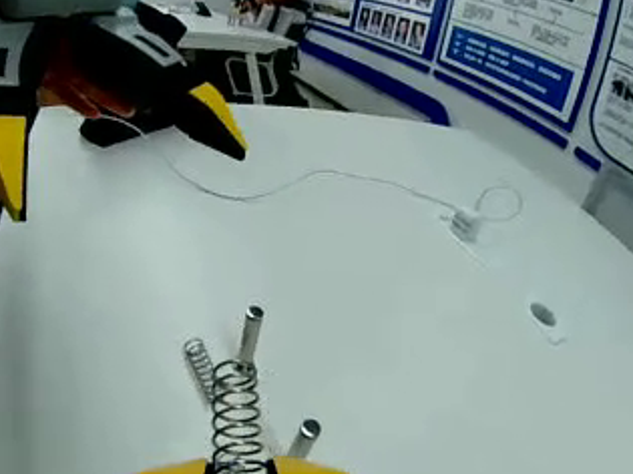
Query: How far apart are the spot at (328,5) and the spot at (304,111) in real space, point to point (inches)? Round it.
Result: approximately 144in
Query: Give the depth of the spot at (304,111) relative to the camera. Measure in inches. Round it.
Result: approximately 37in
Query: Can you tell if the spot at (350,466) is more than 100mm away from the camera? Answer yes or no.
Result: yes
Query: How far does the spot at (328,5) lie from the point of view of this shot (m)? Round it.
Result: approximately 3.92m
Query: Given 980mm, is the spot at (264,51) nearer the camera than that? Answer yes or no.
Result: no
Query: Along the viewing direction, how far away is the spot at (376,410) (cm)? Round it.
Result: approximately 30cm
